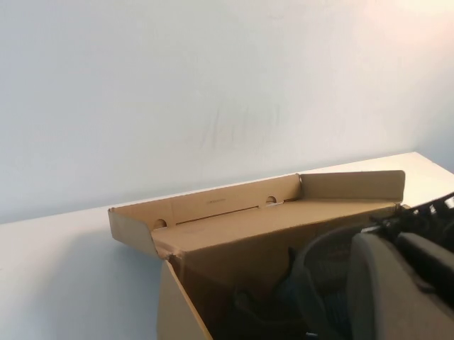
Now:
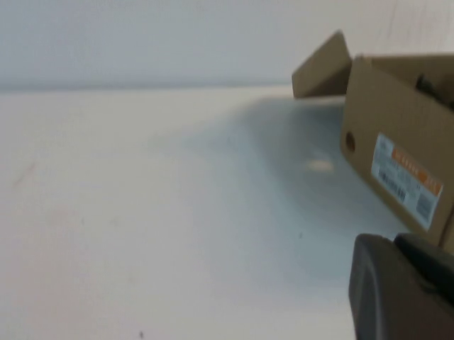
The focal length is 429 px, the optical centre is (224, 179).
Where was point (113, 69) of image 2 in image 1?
out of view
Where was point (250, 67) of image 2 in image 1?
[62, 192]
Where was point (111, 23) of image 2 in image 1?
out of view
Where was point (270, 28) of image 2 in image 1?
[82, 150]
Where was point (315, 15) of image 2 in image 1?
[134, 133]
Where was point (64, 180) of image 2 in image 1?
out of view
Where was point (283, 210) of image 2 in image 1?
out of view
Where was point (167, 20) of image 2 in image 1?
out of view
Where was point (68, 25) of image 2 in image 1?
out of view
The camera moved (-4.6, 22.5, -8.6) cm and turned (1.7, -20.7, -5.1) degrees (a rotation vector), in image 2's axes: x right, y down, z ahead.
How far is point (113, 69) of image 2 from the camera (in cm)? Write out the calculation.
Match in image 1: out of view, so can't triangulate
Estimated depth ≈ 72.6 cm
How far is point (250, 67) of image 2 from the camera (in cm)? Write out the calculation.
Match in image 1: (62, 192)
Lens distortion: small
Without the rotation = (62, 192) rotated by (-1.7, 20.7, 5.1) degrees = (223, 197)
Disparity in y = 197 - 67 = 130 px
Pixels from centre = 197 - 179 = 18 px
Depth = (focal length × move down - pixels from centre × move ahead) / disparity = (429 × 22.5 - 18 × (-8.6)) / 130 = (9652.5 - (-154.8)) / 130 = 9807.3 / 130 = 75.4 cm
